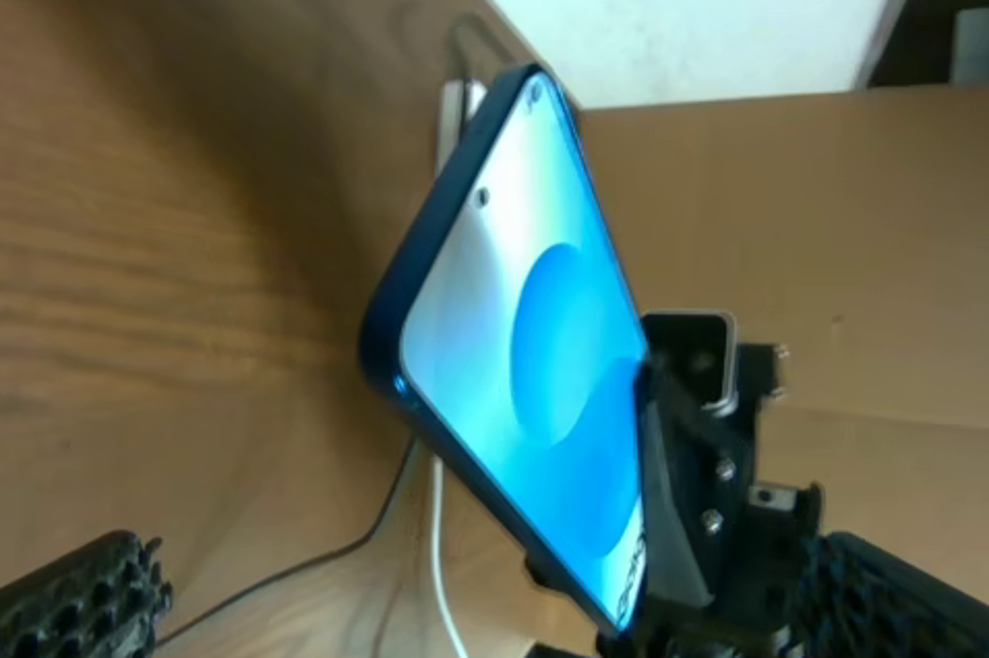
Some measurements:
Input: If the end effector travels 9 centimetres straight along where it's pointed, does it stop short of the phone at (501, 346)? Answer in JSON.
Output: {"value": false}
